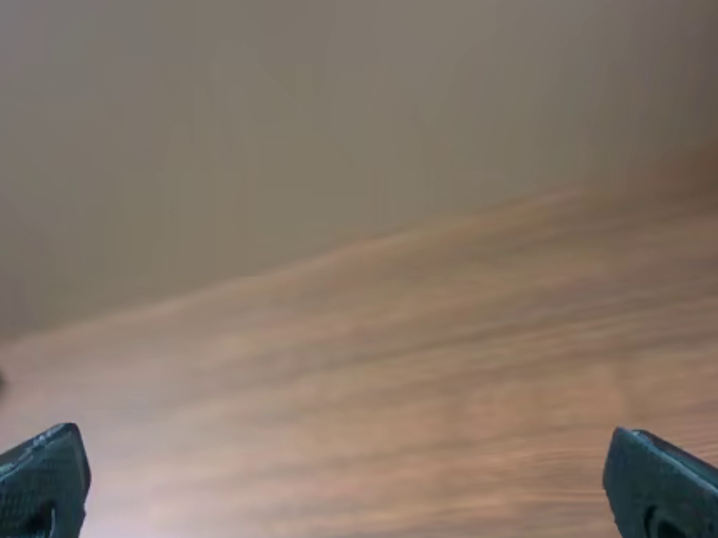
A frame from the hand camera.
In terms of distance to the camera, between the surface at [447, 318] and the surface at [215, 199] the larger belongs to the surface at [215, 199].
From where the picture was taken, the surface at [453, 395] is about 37 centimetres away.
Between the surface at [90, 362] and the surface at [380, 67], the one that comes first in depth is the surface at [380, 67].
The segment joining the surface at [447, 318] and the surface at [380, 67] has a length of 26 centimetres.
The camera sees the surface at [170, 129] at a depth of 59 centimetres.
